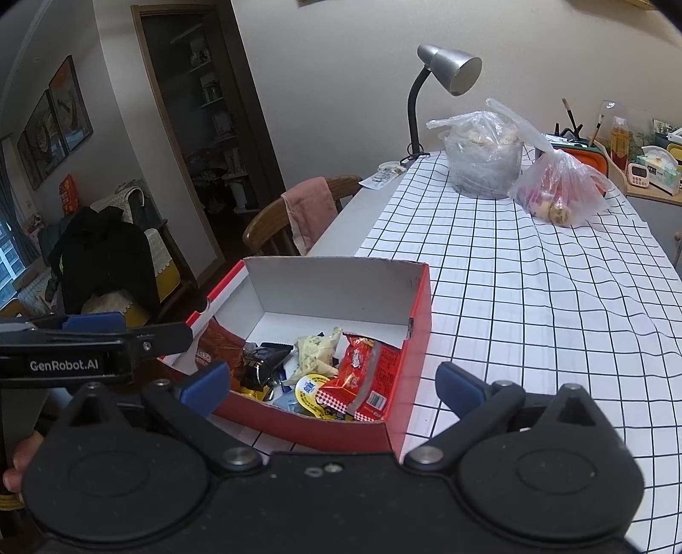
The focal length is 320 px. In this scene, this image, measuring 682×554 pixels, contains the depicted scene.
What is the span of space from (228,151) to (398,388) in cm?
339.1

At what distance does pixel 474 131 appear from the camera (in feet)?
2.14

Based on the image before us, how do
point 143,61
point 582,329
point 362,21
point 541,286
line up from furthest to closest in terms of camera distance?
point 143,61, point 362,21, point 541,286, point 582,329

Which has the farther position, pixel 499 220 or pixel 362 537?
pixel 499 220

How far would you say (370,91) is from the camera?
97.3 centimetres

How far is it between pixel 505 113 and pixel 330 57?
2.510 ft

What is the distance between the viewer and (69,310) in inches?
46.70

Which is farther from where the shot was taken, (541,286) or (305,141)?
(305,141)

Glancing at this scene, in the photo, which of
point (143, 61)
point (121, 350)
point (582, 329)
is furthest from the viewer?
point (143, 61)

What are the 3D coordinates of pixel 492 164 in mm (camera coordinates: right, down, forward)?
(367, -291, 632)

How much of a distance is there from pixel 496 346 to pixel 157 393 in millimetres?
391

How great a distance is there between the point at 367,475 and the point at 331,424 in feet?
0.65

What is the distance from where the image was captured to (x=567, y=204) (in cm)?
50.7

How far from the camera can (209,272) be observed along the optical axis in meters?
2.23

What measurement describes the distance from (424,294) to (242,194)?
3201 millimetres

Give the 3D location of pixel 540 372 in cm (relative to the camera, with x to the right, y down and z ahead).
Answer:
(24.8, 10.0, 31.7)

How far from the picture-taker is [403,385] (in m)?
0.27

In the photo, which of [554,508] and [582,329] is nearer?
[554,508]

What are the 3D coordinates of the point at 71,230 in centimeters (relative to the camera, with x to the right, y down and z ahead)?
(-158.9, -35.7, 139.9)

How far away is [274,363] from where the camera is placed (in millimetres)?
385

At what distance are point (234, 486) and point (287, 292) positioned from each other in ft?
1.44

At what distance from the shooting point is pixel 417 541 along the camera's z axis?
1.39 inches

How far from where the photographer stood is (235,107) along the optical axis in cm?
238.3
